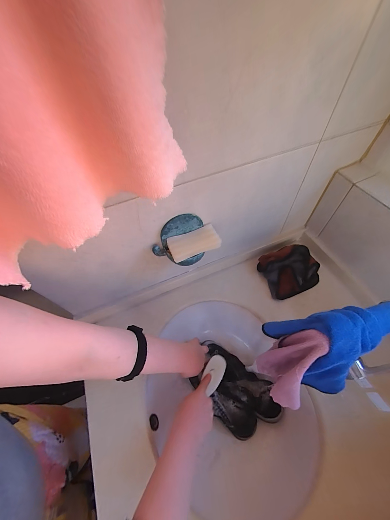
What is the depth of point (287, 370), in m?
0.304
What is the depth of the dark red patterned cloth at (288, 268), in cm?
56.7
